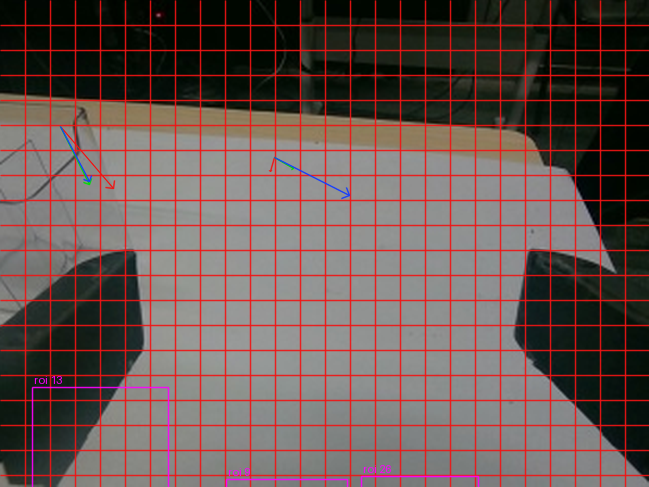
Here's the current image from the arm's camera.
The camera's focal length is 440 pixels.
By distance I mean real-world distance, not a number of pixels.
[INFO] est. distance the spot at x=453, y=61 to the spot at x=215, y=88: 0.96 m
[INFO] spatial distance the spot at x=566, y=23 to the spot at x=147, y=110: 1.77 m
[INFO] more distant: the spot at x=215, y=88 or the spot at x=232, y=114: the spot at x=215, y=88
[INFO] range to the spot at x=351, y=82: 2.01 m
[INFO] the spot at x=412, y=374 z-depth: 0.22 m
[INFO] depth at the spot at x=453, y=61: 1.51 m
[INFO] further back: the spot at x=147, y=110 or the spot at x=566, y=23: the spot at x=566, y=23
